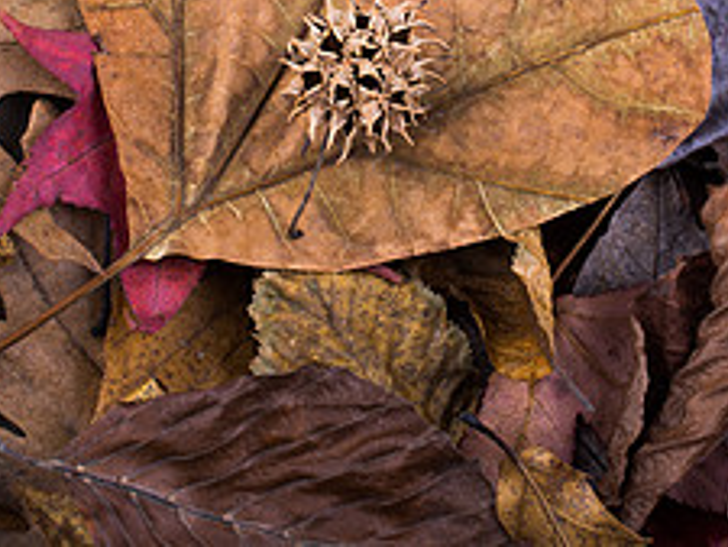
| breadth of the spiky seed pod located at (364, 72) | 3.2 centimeters |
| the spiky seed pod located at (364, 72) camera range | 36.6 centimeters |
